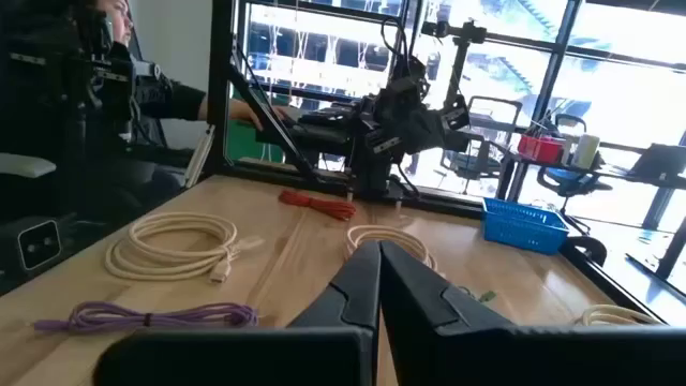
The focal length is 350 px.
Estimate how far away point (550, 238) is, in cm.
64.3
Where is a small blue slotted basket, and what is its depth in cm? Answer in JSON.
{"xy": [520, 225], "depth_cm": 65.5}
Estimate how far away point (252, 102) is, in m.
0.729
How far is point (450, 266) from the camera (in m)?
0.547
